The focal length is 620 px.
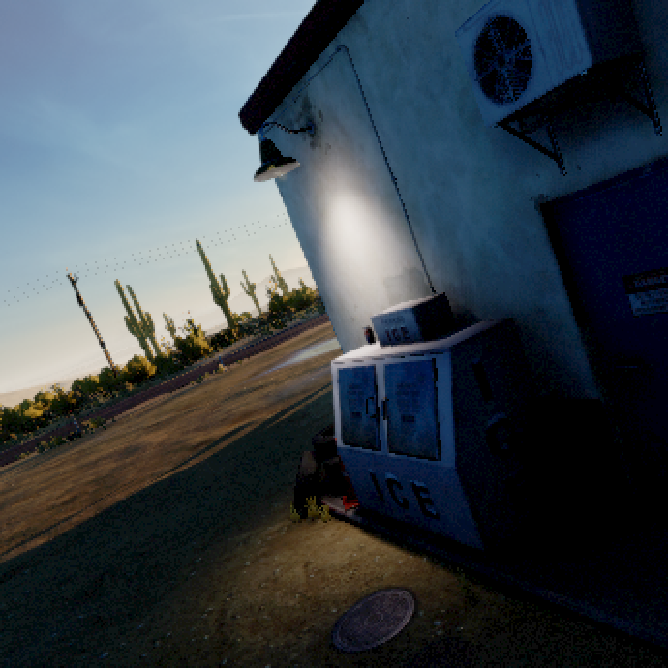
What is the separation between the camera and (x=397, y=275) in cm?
567

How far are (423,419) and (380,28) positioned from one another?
2.86 m

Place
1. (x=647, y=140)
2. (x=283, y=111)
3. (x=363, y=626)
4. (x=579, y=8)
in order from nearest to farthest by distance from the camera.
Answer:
(x=579, y=8) → (x=647, y=140) → (x=363, y=626) → (x=283, y=111)

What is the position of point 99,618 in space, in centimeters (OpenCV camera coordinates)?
(-259, 320, 687)

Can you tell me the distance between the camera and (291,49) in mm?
5680

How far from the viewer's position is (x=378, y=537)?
5517mm

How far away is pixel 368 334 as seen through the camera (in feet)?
19.7

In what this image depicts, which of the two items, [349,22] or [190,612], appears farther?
[190,612]

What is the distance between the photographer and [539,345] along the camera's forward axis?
14.4 feet

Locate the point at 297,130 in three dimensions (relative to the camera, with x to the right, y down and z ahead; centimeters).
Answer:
(-31, -185, 597)

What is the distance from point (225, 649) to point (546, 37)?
4.77 metres

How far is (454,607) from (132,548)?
6.11 m

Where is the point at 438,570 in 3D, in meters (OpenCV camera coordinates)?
(0.80, 1.81, 4.53)

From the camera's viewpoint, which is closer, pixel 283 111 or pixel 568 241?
pixel 568 241

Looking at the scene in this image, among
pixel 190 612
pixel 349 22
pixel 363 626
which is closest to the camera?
pixel 363 626

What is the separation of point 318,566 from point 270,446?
6197 mm

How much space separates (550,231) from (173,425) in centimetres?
1708

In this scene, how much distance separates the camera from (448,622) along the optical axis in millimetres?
3891

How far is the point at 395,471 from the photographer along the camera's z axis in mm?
5049

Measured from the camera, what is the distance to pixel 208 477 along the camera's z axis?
11094 mm

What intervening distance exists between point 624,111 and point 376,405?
2.89 m

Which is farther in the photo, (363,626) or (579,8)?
(363,626)

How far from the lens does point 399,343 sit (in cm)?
528
